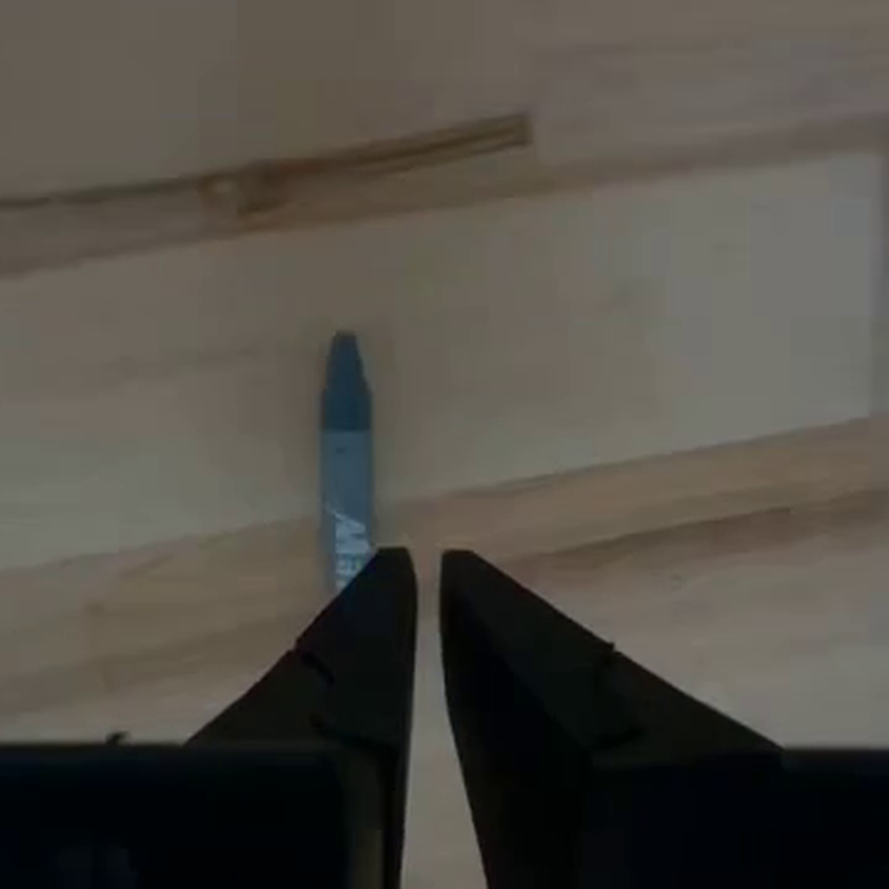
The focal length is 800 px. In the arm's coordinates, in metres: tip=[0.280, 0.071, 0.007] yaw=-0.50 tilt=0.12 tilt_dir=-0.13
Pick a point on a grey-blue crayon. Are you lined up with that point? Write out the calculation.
Grey-blue crayon: pixel (346, 396)
Going straight down, the gripper lands at: (409, 529)
Gap right in the picture ≈ -0.010 m
Gap up in the picture ≈ 0.024 m
Picture right, in the arm's axes = (cos(yaw), sin(yaw)) = (cos(-0.50), sin(-0.50)) = (0.878, -0.479)
Picture up, in the arm's axes = (-sin(yaw), cos(yaw)) = (0.479, 0.878)
Move = gap right × picture right + gap up × picture up = -0.010 × (0.878, -0.479) + 0.024 × (0.479, 0.878) = (0.003, 0.026) m
Goal = tip + move = (0.280, 0.071) + (0.003, 0.026) = (0.283, 0.097) m
Distance to move = √(0.003² + 0.026²) = 0.026 m
Lined up (within 0.02 m)? 0.026 ≥ 0.02, so no
